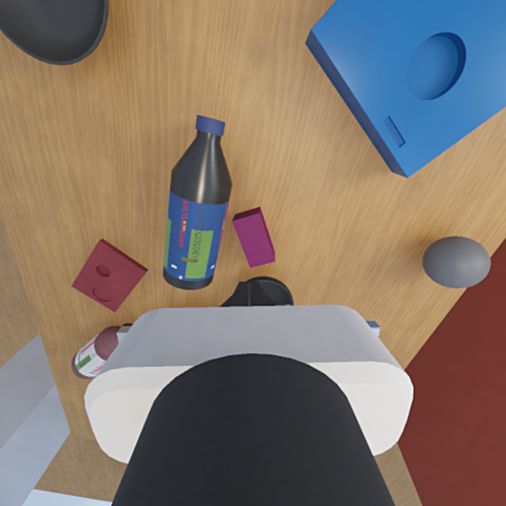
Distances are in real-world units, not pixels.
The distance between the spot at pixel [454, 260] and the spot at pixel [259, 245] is 9.1 in.
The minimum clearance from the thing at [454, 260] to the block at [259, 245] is 7.7 in.
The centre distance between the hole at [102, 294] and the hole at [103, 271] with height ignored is 1.9 in.
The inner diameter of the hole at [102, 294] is 1.3 in.
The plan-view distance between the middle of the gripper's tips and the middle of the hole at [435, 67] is 8.3 in.
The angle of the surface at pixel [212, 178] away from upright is 48 deg.
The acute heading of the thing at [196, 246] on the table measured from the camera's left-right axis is 76 deg.
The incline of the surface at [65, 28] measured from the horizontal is 0 deg.
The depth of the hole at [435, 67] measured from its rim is 0.4 in.
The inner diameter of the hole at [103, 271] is 0.9 in.
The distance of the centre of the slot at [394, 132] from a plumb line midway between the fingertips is 6.4 in.
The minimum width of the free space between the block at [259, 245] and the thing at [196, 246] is 0.3 in.
